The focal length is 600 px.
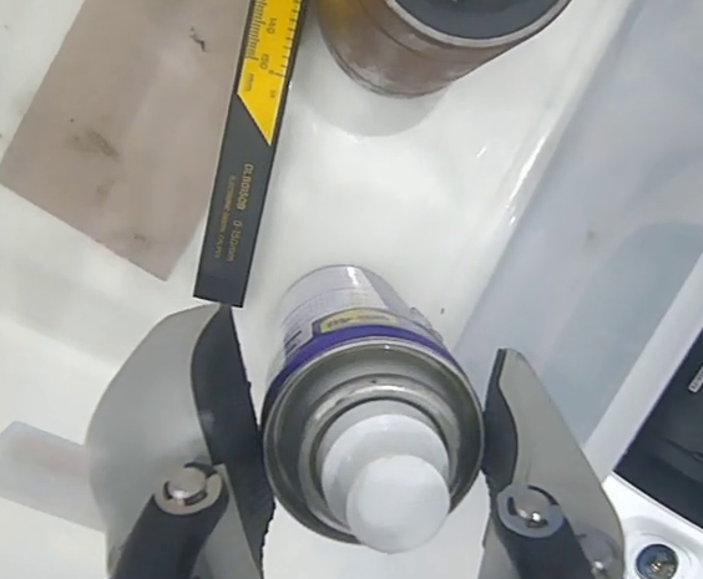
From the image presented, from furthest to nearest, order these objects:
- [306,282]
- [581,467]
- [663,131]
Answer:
1. [306,282]
2. [663,131]
3. [581,467]

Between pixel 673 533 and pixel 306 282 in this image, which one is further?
pixel 673 533

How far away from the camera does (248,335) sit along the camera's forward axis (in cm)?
20.0

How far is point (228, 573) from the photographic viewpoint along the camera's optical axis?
0.09 meters

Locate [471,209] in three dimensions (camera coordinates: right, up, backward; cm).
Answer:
(4.0, 2.6, -20.2)

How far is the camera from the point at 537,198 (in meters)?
0.20

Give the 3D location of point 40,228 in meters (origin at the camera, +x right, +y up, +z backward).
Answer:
(-0.098, 0.019, -0.189)

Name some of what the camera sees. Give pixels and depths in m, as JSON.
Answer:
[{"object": "brown paper strip", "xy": [142, 75], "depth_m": 0.186}, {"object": "yellow-and-black caliper", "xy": [284, 0], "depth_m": 0.180}, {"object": "small spray can", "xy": [370, 414], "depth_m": 0.106}]

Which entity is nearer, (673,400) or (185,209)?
(185,209)

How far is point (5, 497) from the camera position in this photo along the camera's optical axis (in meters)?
0.12

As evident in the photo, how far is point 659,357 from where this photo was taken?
0.378 feet

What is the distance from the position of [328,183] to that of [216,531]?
13.0cm

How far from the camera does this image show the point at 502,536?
85mm

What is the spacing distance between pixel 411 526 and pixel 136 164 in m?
0.14

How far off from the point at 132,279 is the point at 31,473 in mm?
77

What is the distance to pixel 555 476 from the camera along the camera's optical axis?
9.8 cm

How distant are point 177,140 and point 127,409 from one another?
109mm

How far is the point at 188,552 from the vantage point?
82mm
